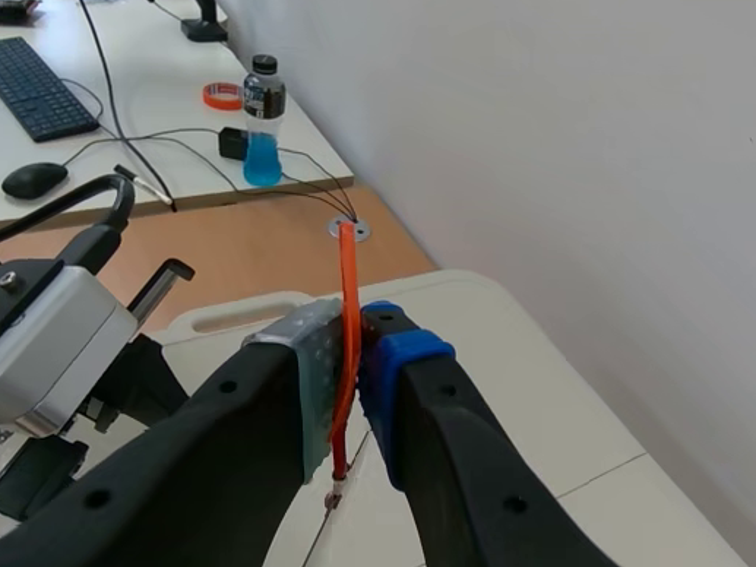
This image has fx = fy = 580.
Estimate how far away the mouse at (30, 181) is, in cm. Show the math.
Physical span ~ 9.5 cm
Endpoints: (7, 193), (63, 165)
Span in the image = sqrt((63 - 7)**2 + (193 - 165)**2) = 63 px
Depth = focal length * physical span / span in the image = 580 * 9.5 / 63 = 87.5 cm
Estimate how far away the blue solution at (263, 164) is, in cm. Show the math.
Physical span ~ 9.1 cm
Endpoints: (263, 133), (263, 186)
Span in the image = 186 - 133 = 53 px
Depth = focal length * physical span / span in the image = 580 * 9.1 / 53 = 99.6 cm
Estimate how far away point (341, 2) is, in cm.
103.6
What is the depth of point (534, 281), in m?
0.788
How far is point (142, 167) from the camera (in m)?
0.987
